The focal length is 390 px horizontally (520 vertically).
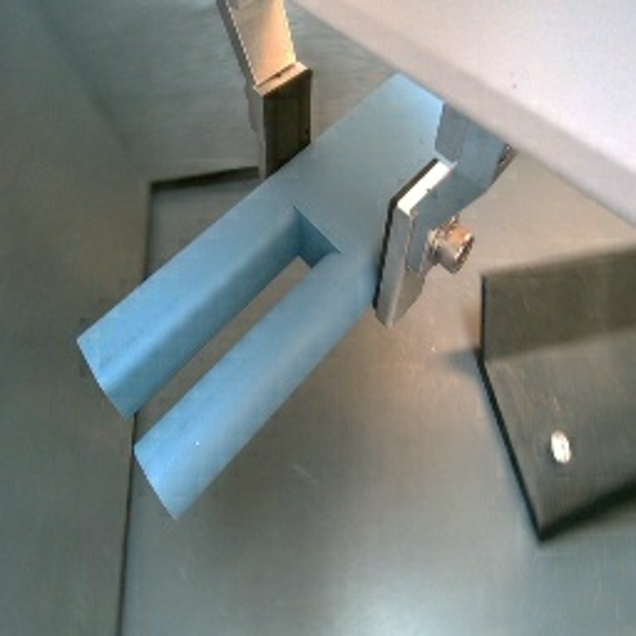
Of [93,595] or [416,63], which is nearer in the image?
[416,63]

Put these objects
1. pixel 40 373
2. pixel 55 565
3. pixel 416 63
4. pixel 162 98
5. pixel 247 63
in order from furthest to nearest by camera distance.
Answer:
1. pixel 162 98
2. pixel 40 373
3. pixel 55 565
4. pixel 247 63
5. pixel 416 63

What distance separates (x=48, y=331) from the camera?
19.6 cm

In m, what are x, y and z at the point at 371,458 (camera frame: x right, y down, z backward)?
(0.034, 0.057, -0.215)

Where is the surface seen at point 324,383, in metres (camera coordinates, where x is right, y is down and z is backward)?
(0.008, 0.028, -0.234)

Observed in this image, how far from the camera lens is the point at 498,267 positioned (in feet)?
0.887

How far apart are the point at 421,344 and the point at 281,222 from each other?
0.433 feet

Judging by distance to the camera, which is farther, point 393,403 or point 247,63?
point 393,403

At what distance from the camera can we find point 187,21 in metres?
0.276

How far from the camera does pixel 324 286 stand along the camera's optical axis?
5.27 inches

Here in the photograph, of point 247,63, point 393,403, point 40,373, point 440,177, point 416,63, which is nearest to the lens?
point 416,63

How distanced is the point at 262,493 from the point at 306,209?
11.9 centimetres

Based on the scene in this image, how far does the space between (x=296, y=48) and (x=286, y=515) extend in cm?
24.3

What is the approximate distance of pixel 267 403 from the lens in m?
0.123

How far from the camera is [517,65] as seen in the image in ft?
0.194

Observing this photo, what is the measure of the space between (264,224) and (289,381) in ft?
0.155

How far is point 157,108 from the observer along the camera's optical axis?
0.283 meters

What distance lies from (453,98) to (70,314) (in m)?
0.211

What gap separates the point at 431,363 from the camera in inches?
9.43

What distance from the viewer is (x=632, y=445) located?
211 millimetres

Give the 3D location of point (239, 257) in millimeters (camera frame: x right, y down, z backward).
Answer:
(-26, -17, -141)

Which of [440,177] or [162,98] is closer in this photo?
[440,177]

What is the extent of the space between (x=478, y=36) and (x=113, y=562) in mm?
209
